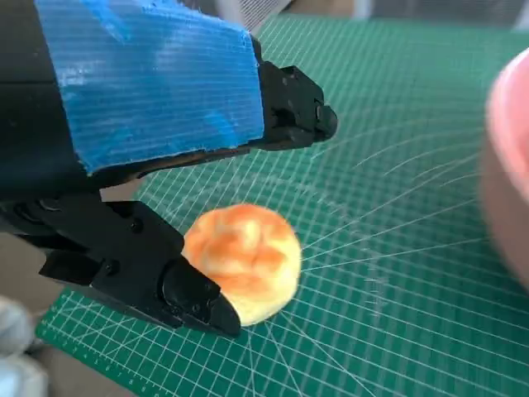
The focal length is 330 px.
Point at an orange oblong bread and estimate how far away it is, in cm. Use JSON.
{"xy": [243, 246], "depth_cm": 17.9}
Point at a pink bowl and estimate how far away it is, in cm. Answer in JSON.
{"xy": [506, 153], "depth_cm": 14.0}
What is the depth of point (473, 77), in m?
0.301
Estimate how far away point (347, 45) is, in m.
0.359
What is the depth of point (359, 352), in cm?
18.5
